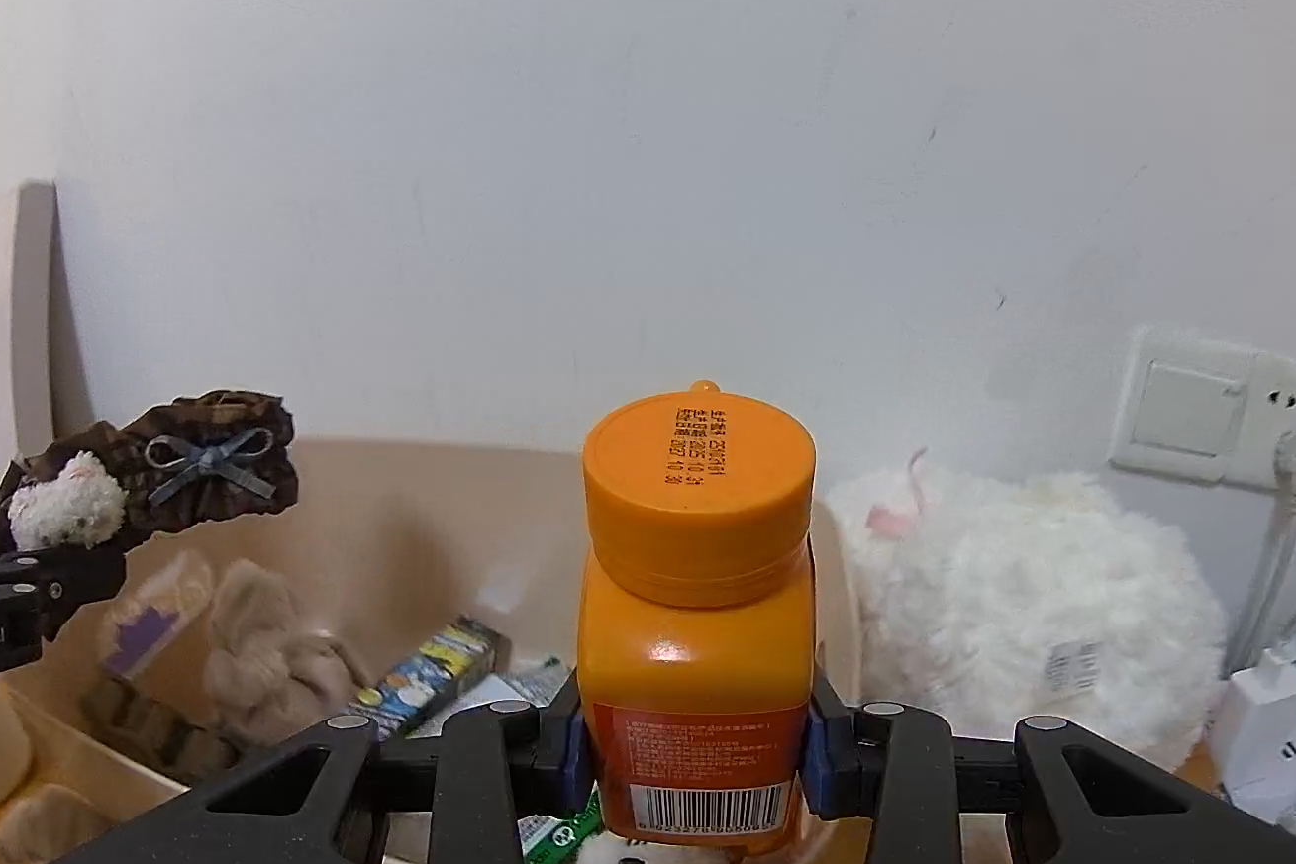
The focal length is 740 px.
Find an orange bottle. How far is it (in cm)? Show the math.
Position in the image: (695, 623)
Edges: (580, 613), (814, 620)
Apparent span = √((814 - 580)² + (620 - 613)²) = 234 px
True span ≈ 3.3 cm
Depth = focal length × true span / apparent span = 740 × 3.3 / 234 = 10.4 cm
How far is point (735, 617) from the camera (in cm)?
10.1
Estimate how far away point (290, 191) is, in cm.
39.2
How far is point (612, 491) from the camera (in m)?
0.095
